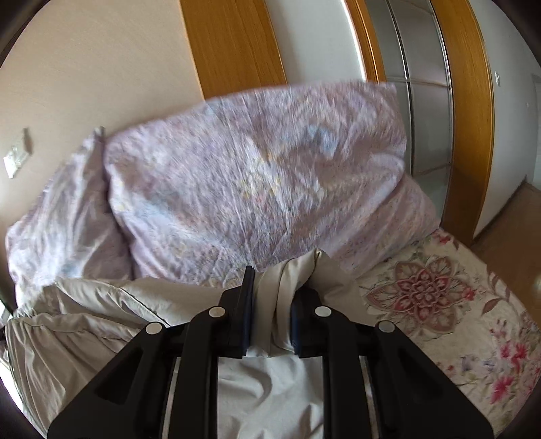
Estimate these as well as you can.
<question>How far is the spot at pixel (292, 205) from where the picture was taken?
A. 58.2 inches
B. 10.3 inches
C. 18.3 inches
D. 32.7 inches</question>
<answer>B.</answer>
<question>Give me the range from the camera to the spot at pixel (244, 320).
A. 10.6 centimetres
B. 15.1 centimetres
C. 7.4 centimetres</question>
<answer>C.</answer>
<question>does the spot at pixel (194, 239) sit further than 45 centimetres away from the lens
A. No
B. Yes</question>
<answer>A.</answer>
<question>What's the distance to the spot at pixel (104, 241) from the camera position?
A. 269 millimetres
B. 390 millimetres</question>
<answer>A.</answer>
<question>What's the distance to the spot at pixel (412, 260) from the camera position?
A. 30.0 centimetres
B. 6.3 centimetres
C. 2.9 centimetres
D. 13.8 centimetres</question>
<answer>A.</answer>
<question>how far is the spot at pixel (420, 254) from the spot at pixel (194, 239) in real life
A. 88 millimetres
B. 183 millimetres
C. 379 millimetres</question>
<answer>C.</answer>
